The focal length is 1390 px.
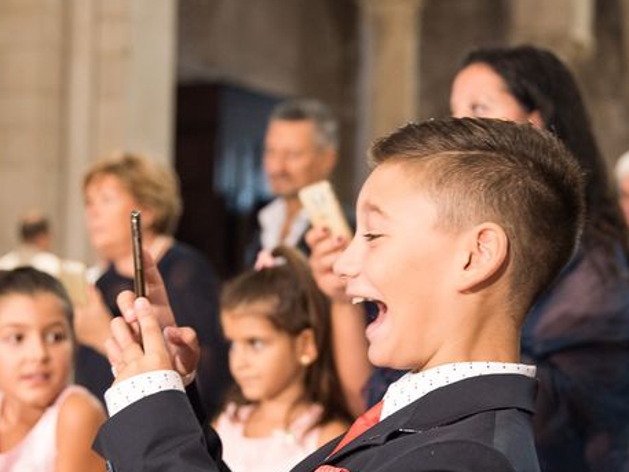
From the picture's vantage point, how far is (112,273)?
447cm

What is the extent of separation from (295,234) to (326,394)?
1.01 m

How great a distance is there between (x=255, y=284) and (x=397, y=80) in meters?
9.57

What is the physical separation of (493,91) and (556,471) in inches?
28.9

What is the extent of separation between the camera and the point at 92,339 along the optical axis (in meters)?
3.91

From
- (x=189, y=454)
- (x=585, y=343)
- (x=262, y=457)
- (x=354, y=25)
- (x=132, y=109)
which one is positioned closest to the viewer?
(x=189, y=454)

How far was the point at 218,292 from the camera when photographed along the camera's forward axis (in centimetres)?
442

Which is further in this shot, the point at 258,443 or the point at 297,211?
the point at 297,211

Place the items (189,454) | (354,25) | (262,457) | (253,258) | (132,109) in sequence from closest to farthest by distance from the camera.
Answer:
(189,454)
(262,457)
(253,258)
(132,109)
(354,25)

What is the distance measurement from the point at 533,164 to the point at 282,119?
9.93 feet

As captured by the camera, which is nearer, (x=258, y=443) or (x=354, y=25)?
(x=258, y=443)

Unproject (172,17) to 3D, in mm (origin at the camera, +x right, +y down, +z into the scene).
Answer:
(-804, -1240, 7908)

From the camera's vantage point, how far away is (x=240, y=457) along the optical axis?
3285 millimetres

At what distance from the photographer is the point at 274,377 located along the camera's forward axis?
3.36 meters

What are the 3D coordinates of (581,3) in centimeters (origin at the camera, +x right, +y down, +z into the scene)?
(279, -243, 1455)

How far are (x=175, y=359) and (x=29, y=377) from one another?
1381 mm

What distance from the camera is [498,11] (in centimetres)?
1871

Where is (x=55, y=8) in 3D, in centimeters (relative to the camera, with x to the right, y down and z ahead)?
(-144, -126, 775)

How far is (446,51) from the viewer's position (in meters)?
18.9

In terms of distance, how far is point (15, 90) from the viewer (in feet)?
25.4

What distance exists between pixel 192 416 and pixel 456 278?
35 centimetres

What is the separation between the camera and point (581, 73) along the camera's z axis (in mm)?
18500

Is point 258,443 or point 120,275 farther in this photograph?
point 120,275
